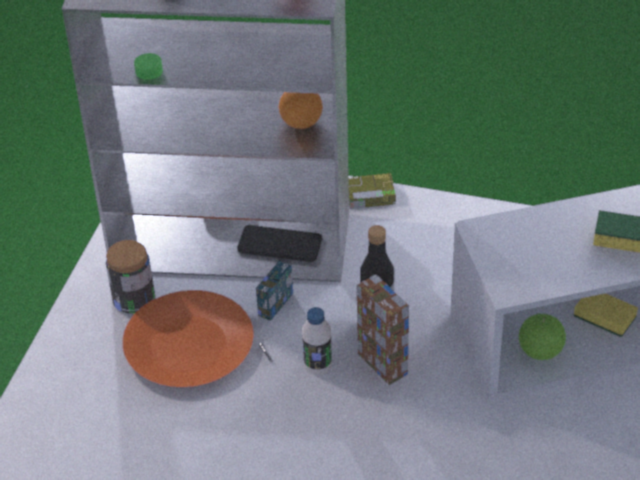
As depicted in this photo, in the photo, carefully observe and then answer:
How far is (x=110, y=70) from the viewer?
2441 mm

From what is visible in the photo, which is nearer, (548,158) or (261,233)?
(261,233)

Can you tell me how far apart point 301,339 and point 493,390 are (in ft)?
1.184

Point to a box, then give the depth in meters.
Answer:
(371, 191), 2.830 meters

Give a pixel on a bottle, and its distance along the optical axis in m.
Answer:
[317,342], 2.468 m

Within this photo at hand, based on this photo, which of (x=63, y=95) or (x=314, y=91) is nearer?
(x=314, y=91)

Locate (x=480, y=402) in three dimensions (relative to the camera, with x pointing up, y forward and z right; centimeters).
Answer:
(-27.7, 247.2, 27.3)

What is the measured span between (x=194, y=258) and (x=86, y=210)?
4.485ft

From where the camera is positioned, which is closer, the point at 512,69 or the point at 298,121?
the point at 298,121

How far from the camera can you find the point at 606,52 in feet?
14.742

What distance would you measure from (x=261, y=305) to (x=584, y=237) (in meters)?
0.588

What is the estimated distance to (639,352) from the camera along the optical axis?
2524mm

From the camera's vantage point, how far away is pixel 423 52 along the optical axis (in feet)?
14.833

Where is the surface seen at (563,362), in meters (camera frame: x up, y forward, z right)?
(-0.212, 2.513, 0.421)

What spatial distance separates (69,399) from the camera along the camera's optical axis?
2503mm

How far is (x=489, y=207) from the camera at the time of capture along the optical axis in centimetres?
282.5

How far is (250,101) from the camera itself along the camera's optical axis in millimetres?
2606

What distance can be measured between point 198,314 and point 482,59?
2.106 metres

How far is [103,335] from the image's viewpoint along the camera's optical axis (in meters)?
2.610
